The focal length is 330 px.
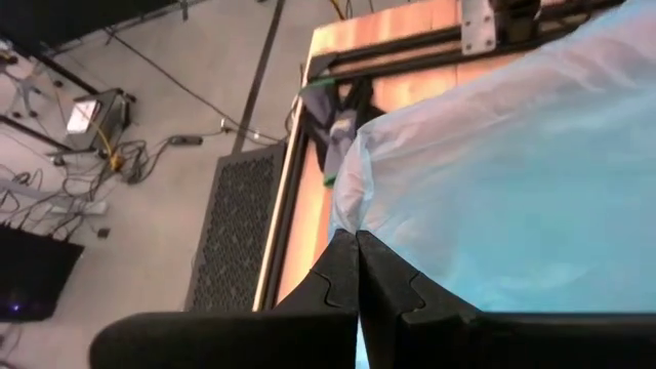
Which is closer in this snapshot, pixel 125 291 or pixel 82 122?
pixel 125 291

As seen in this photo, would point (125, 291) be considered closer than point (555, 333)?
No

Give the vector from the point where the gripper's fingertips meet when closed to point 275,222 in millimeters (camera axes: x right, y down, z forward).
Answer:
(-107, 42, 469)

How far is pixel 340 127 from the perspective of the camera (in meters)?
0.583

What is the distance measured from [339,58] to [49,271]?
2.238 meters

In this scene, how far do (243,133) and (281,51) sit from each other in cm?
61.8

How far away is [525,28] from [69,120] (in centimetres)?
326.1

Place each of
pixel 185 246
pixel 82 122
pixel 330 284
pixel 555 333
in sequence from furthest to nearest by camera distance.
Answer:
pixel 82 122
pixel 185 246
pixel 330 284
pixel 555 333

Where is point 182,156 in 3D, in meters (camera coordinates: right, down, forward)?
(-0.954, -0.204, 2.134)

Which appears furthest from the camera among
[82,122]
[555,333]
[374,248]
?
[82,122]

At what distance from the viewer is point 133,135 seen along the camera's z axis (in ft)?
7.994

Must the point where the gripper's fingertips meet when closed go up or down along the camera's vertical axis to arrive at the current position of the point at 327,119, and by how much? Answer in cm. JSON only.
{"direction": "up", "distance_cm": 14.4}

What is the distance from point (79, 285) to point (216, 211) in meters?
1.710

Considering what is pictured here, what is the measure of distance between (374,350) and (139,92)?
3126 millimetres

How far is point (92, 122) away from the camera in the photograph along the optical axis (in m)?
2.385

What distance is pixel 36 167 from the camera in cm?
244.4

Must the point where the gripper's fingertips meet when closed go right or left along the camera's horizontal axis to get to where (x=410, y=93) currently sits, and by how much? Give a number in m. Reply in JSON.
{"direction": "right", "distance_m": 0.133}

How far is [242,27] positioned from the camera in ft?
8.092

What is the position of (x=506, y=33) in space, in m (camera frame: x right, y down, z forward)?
(0.276, -0.243, 0.516)

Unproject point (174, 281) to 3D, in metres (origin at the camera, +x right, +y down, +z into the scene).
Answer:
(-0.817, 0.489, 1.728)

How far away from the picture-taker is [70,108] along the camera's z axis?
2761 millimetres

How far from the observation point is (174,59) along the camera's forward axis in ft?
8.754

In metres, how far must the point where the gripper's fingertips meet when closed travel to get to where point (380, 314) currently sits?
0.037

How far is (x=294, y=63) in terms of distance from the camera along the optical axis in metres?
2.038

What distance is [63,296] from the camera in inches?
80.31

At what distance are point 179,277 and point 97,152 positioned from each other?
51.90 inches

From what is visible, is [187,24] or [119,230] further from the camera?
[187,24]
